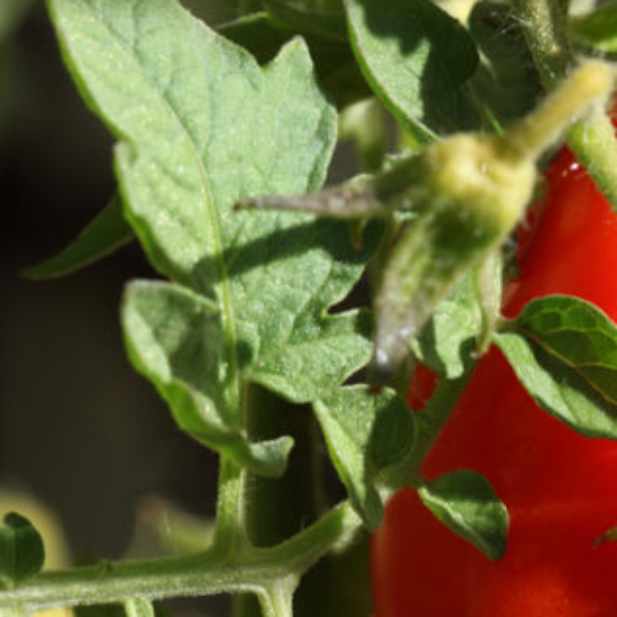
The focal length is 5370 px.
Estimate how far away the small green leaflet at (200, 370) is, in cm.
57.9
